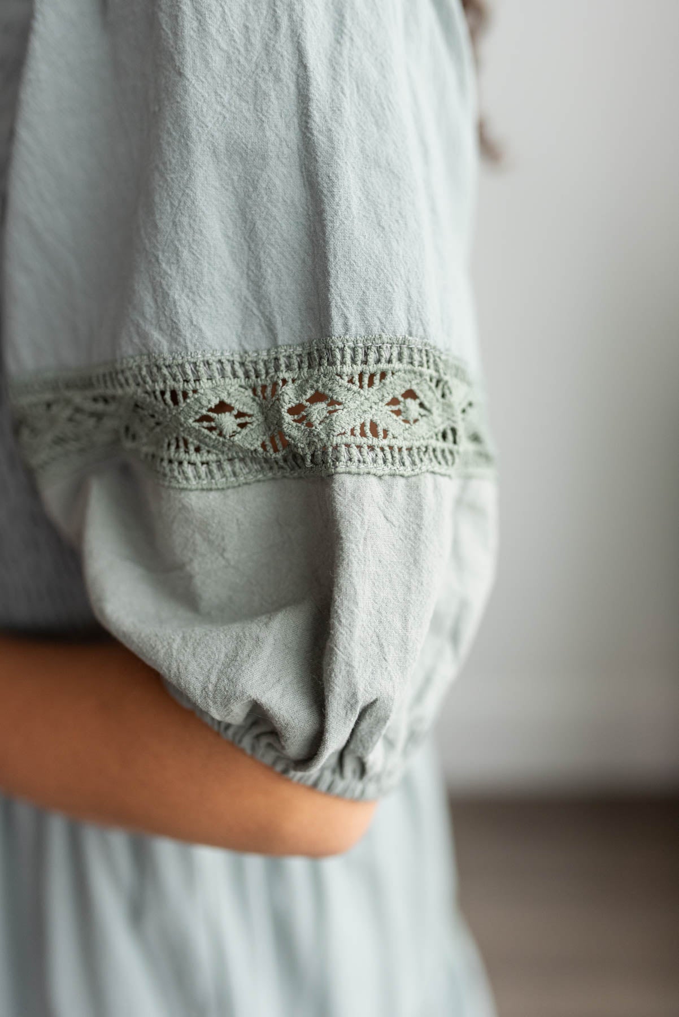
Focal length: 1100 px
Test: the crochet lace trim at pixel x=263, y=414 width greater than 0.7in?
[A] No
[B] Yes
[B] Yes
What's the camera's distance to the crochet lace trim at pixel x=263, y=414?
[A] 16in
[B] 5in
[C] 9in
[A] 16in
